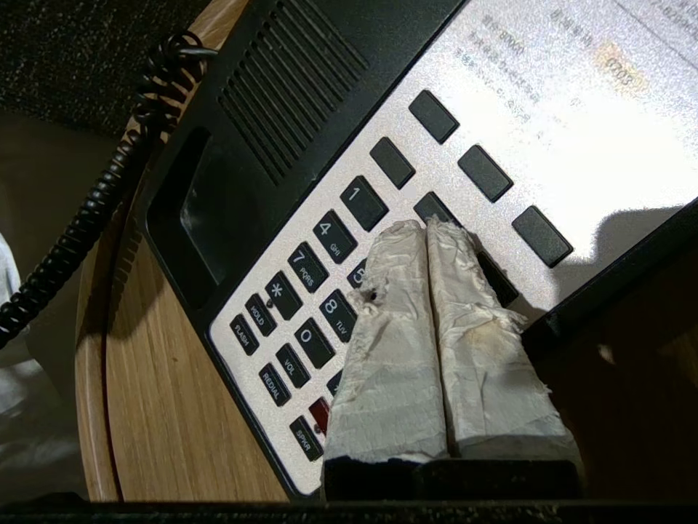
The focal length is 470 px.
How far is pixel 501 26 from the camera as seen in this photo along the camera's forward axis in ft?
0.388

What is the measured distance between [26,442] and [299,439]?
0.446 m

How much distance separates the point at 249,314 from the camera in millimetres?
175

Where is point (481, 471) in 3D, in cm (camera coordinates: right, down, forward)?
(1.8, 2.9, 6.4)

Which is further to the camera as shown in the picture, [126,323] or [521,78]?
[126,323]

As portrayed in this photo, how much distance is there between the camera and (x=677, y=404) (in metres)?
0.136

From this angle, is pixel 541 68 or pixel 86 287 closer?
pixel 541 68

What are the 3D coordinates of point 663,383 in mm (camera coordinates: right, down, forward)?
(97, 38, 138)

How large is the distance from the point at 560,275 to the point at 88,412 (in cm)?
28.6

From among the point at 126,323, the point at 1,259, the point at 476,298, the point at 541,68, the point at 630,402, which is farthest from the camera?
the point at 1,259

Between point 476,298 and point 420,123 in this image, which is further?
point 420,123

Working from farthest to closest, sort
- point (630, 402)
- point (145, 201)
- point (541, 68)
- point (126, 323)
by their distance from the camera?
point (126, 323) > point (145, 201) > point (630, 402) > point (541, 68)

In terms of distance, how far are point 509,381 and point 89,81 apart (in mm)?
411

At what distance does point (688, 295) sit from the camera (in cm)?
13.4

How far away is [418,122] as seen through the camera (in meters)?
0.132

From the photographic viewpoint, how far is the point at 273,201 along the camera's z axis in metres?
0.164

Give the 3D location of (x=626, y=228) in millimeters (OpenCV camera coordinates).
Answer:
(63, -8, 104)

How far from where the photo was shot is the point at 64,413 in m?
0.482

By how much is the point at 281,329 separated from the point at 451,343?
0.092 meters

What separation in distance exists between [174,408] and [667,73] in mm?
253

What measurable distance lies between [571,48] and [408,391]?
91 millimetres

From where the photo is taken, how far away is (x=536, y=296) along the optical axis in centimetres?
11.5

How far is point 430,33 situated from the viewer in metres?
0.129
